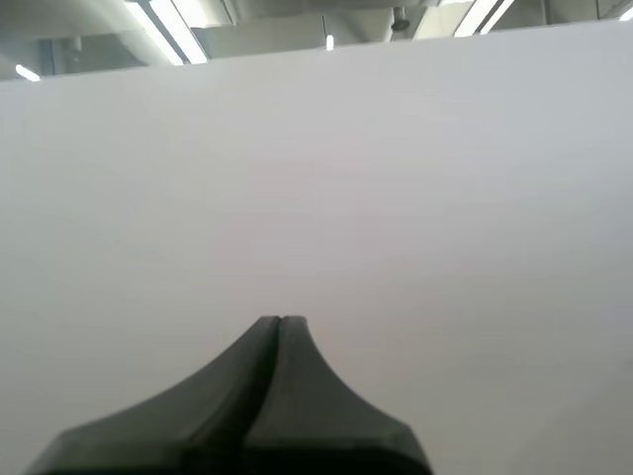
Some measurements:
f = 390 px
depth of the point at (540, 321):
47.2 centimetres
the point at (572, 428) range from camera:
47.5 centimetres
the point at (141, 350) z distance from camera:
48.2 centimetres
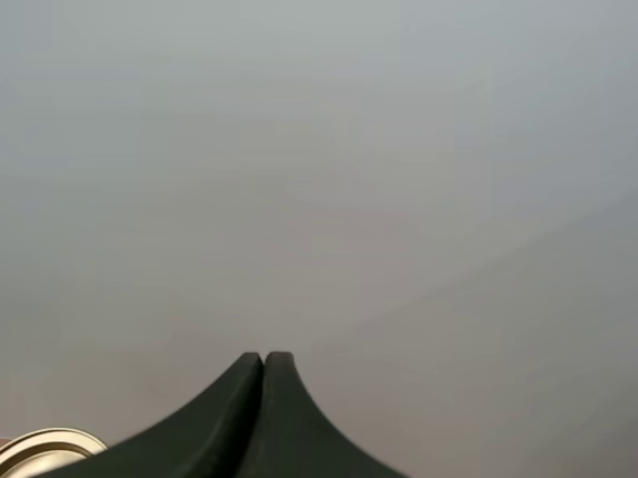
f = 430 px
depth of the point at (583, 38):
30.8 centimetres
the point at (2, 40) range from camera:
36.6 centimetres
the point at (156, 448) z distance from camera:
6.2 centimetres
